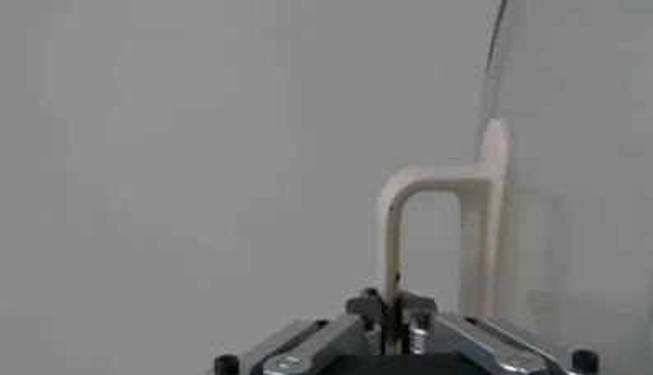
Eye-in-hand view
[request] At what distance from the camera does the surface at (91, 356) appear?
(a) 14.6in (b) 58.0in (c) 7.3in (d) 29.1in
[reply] (d) 29.1in
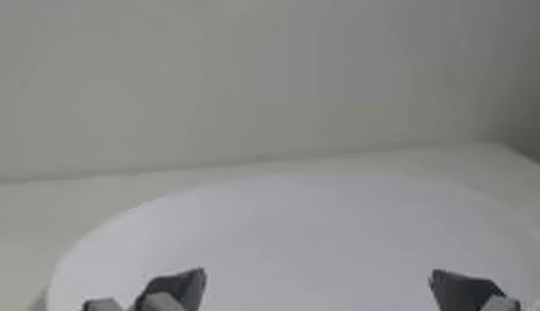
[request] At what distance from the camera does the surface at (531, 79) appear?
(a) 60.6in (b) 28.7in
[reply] (b) 28.7in
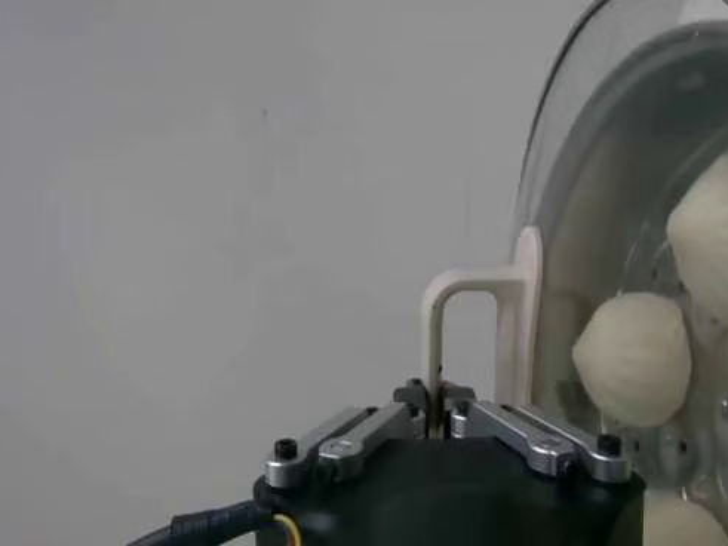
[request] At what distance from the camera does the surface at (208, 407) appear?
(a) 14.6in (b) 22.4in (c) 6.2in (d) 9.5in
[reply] (b) 22.4in
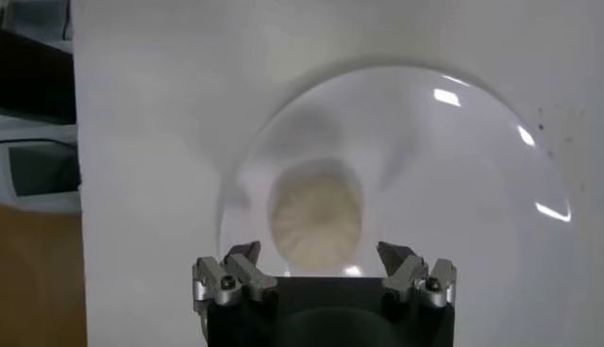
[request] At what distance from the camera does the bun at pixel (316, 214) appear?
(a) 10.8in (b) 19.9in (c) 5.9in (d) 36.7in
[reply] (a) 10.8in
